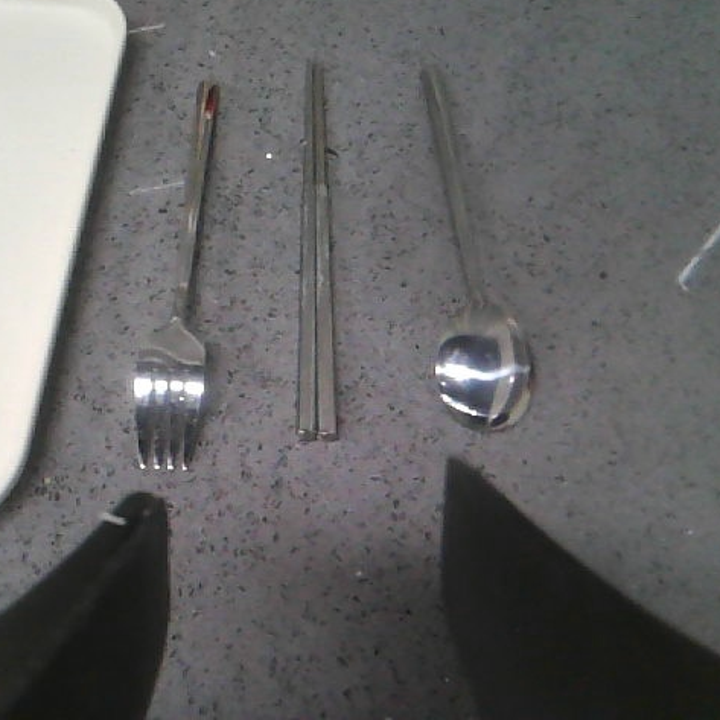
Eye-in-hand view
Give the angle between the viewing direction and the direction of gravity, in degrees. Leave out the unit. 28
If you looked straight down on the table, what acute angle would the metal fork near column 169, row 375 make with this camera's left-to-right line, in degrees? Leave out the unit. 87
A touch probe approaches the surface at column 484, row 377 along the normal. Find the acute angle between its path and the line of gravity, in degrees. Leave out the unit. 1
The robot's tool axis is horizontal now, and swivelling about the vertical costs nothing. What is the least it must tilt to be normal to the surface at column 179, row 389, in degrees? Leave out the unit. 76
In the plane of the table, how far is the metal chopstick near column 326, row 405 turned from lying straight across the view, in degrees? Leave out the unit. 87
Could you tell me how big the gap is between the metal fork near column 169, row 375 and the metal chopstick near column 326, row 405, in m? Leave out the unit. 0.040
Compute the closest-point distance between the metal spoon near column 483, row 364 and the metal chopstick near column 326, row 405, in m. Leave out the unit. 0.038
